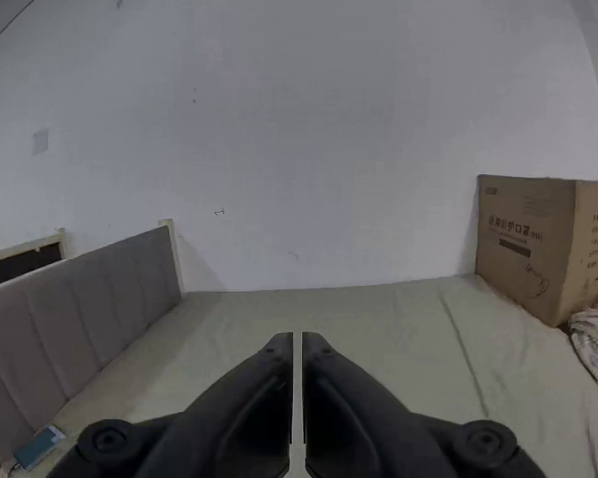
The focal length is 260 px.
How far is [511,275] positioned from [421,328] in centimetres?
49.8

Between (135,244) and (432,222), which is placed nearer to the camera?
(135,244)

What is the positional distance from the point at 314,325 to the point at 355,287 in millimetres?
361

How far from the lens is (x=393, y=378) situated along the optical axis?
23.20 inches

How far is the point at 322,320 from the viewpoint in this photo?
924 mm

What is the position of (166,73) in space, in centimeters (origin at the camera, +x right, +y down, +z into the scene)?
(-66.3, -81.7, 102.5)

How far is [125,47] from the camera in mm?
989

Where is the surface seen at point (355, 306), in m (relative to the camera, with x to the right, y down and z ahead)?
(0.224, 0.269, 1.002)

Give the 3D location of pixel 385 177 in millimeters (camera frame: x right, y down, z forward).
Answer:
(377, -265, 1087)

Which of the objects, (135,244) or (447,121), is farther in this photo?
(447,121)

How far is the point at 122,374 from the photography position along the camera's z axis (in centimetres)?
60.7

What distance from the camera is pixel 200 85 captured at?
1035mm

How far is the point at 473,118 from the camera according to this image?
3.214 feet

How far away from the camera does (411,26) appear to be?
0.890 metres

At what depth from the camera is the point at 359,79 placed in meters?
0.987

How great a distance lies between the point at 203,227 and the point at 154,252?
26.9cm

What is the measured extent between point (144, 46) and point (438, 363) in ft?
6.130

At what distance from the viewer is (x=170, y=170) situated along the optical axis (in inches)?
44.94

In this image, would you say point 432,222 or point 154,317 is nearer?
point 154,317

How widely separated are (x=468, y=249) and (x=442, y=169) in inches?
16.75

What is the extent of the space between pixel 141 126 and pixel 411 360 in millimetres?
1504
